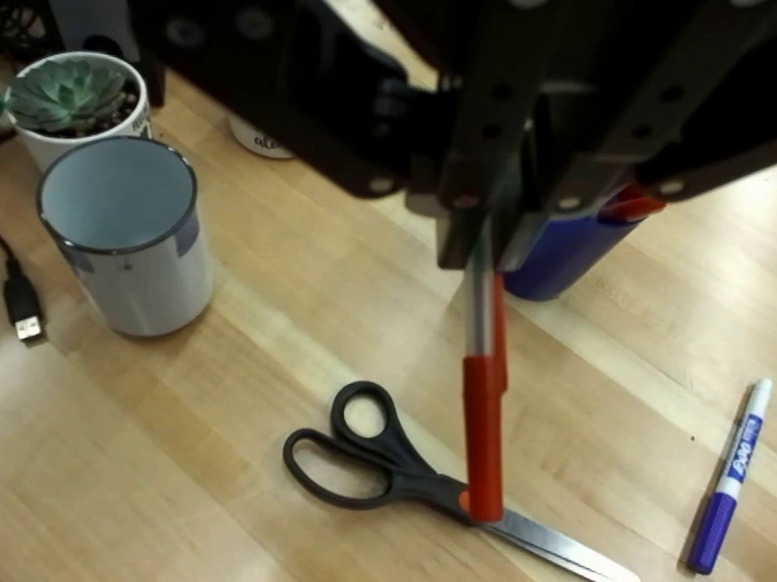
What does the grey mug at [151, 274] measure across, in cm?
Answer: 7.5
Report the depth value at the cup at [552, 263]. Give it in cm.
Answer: 37.8
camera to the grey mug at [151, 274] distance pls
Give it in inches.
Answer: 12.4
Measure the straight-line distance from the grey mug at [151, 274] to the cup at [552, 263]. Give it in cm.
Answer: 24.2
